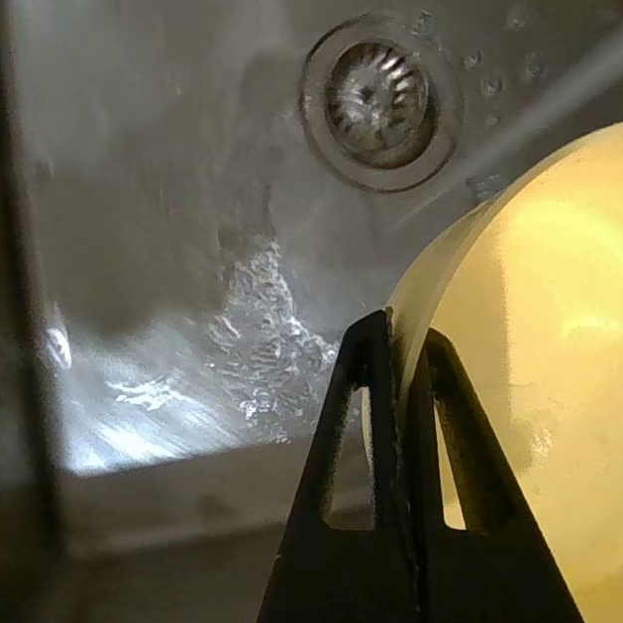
the drain at (380,102) - width: 4.7 inches
the drain at (380,102) depth (from camera): 17.8 inches
